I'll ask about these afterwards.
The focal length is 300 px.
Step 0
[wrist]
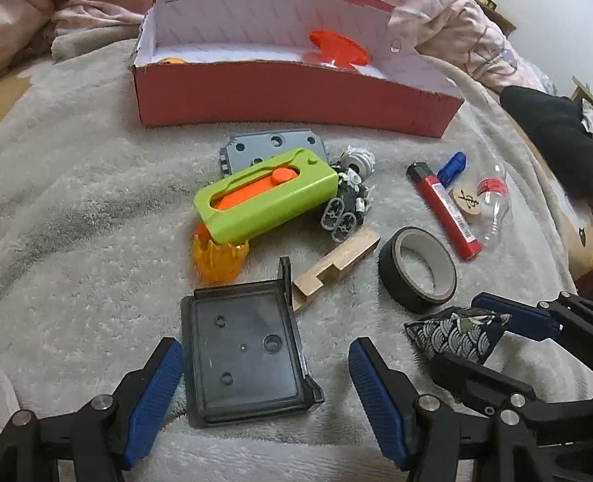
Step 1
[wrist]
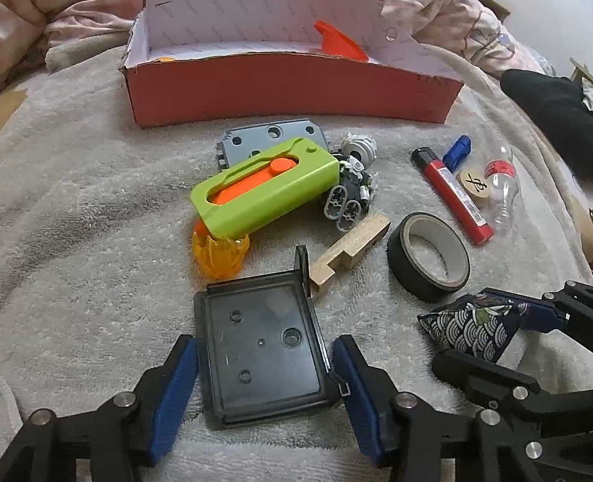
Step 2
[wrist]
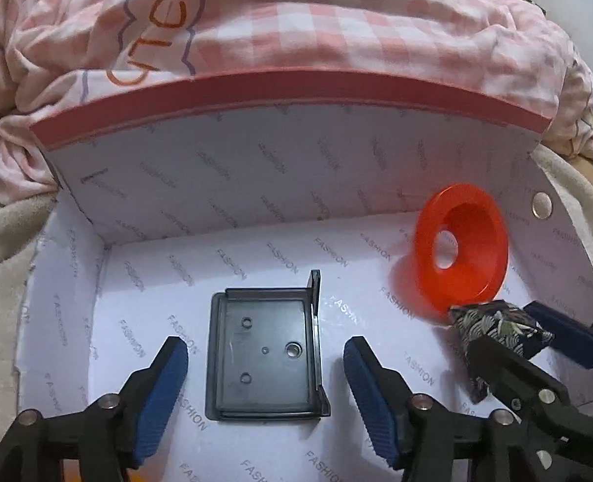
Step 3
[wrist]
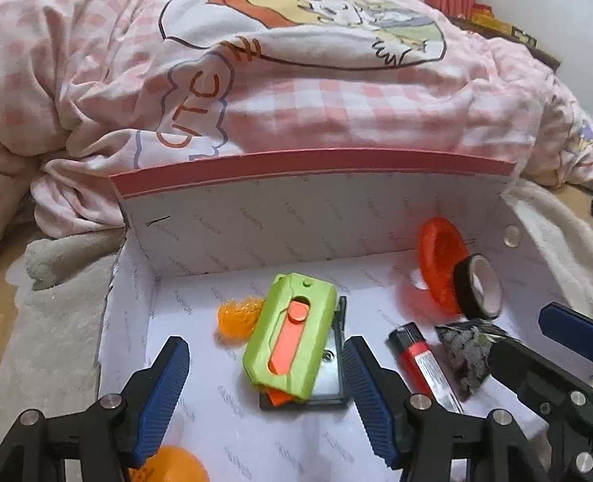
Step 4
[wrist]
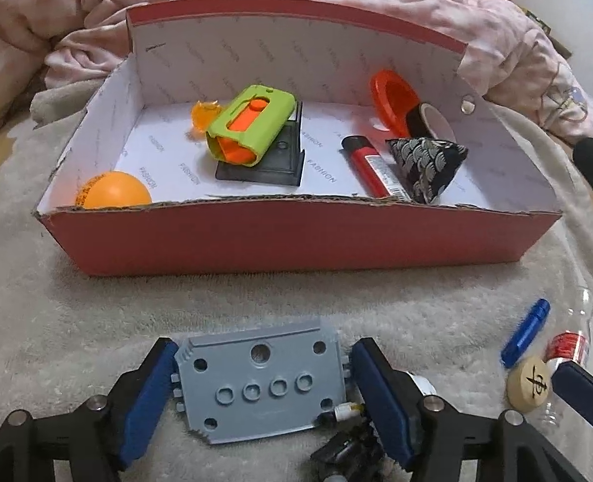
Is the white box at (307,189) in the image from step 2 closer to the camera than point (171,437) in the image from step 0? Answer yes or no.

no

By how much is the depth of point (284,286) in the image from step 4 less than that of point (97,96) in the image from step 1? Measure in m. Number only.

0.054

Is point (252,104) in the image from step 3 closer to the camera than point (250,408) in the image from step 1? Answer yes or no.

no

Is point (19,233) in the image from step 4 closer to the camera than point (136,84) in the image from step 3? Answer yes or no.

yes

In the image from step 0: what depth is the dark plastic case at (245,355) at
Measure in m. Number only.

0.112

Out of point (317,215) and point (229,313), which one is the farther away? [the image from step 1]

point (317,215)

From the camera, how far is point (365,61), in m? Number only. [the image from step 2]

0.146

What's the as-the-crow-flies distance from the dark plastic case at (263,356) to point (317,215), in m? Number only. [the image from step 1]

0.082

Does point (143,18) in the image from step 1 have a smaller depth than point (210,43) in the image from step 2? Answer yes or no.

no

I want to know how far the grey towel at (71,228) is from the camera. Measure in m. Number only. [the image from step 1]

0.120

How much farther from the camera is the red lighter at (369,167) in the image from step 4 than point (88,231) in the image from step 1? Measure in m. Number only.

0.053

